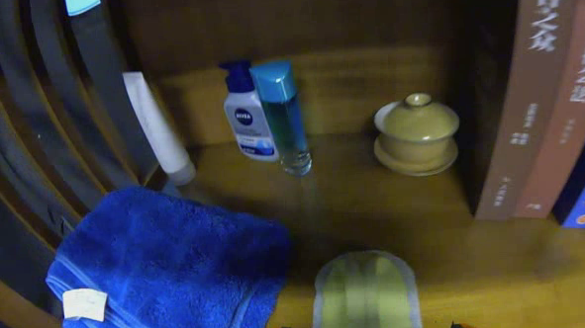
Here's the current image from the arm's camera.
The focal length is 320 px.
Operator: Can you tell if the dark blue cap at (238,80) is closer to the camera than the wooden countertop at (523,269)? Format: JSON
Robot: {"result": false}
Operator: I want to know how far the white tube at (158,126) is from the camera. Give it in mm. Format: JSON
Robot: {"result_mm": 333}
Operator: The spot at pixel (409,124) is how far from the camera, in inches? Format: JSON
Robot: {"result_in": 11.1}
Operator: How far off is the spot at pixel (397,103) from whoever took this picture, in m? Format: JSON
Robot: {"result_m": 0.330}
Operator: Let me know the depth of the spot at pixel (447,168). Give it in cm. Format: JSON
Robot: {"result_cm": 30.7}
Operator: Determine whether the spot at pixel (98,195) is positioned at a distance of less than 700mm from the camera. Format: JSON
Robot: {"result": true}
